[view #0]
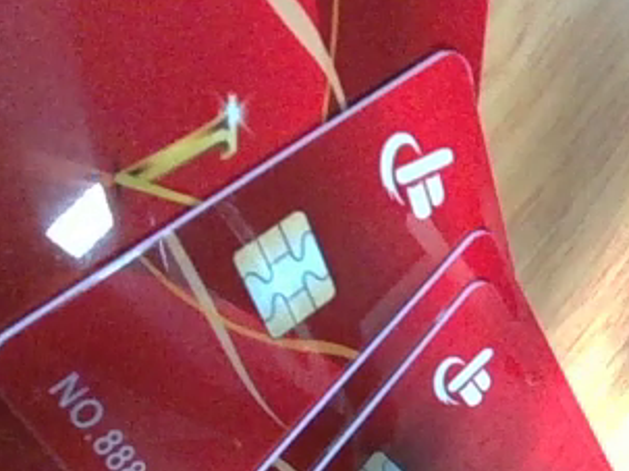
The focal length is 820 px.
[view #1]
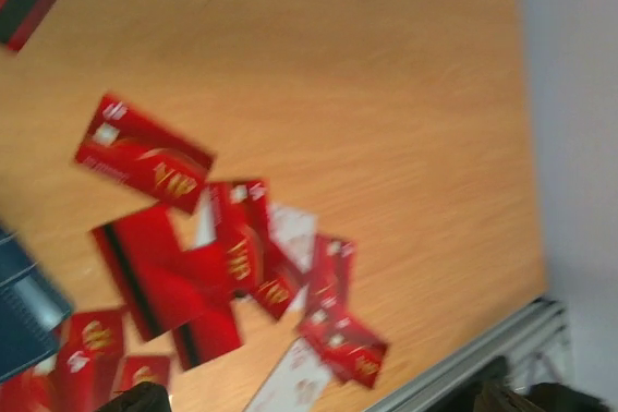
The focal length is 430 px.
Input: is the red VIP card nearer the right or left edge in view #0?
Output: left
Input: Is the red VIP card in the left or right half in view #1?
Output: left
